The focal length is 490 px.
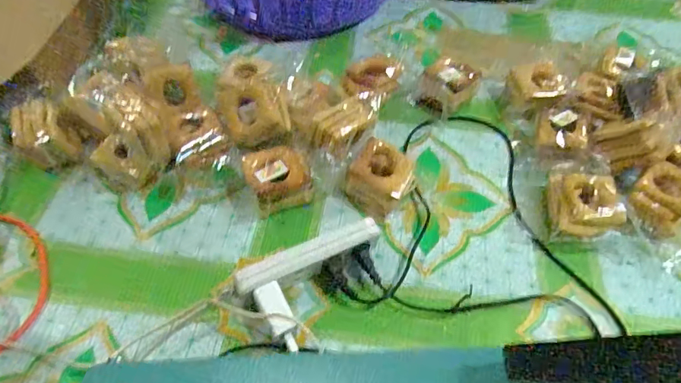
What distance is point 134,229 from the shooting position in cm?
52.1

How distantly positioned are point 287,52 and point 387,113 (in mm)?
188

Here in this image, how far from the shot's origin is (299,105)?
0.566 metres

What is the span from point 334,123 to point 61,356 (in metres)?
0.348

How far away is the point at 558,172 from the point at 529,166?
3.3 cm

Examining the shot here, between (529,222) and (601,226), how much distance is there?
70mm

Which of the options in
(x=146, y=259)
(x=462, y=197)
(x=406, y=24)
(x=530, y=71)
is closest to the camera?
(x=146, y=259)

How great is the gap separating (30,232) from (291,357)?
0.316 metres

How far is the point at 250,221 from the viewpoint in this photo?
0.521 m

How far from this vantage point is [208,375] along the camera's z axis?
14.56 inches

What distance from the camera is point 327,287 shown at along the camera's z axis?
0.466m

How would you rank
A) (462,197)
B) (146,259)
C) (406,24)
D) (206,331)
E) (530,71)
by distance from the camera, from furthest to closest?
1. (406,24)
2. (530,71)
3. (462,197)
4. (146,259)
5. (206,331)

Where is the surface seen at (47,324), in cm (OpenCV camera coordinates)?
(-27.4, 12.5, 45.4)

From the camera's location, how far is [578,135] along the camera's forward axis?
55.3cm

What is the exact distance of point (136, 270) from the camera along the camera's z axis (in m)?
0.487

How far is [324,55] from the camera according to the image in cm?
70.7

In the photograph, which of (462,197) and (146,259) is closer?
(146,259)

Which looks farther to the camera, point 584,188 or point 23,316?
point 584,188

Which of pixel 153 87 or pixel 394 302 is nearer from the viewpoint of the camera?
pixel 394 302

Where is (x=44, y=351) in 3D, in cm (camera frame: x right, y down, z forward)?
(-26.8, 14.5, 43.9)

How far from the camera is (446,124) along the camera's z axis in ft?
2.017

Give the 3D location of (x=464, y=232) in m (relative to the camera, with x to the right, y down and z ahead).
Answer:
(0.135, 0.044, 0.529)

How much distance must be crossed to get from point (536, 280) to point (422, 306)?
0.123 meters
